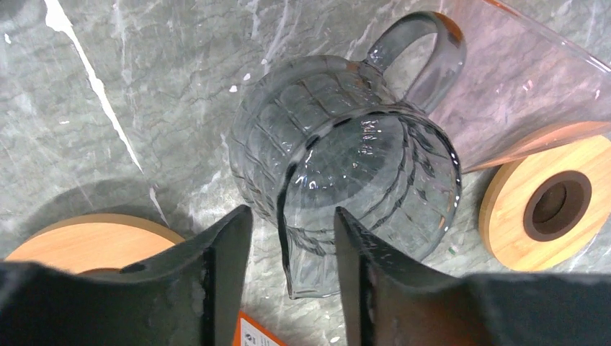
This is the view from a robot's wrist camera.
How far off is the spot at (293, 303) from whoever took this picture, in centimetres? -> 25.0 cm.
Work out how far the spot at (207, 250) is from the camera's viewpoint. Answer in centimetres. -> About 8.9 cm.
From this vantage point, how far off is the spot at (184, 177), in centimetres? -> It's about 19.6 cm away.
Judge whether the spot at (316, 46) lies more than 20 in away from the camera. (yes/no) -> No.
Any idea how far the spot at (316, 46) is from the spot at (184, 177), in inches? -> Somewhere around 4.5 in.
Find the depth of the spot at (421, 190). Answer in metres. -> It's 0.145 m away.
